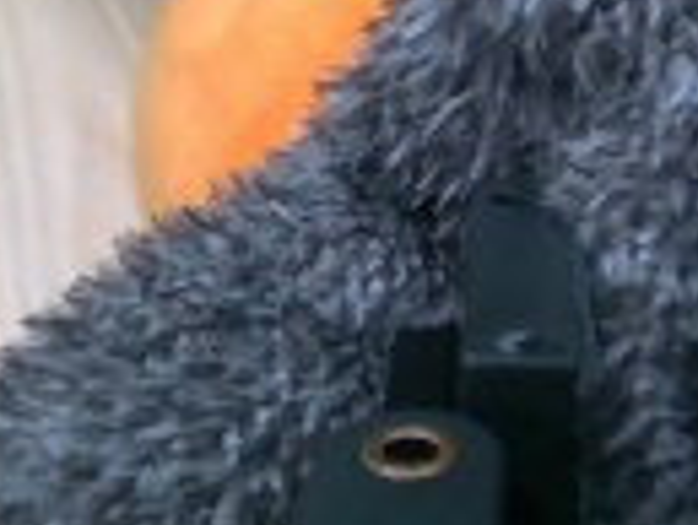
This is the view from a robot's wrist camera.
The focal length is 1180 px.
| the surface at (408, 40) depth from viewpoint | 3.8 inches. |
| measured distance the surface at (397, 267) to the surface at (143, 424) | 0.9 inches. |
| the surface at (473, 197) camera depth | 3.7 inches. |
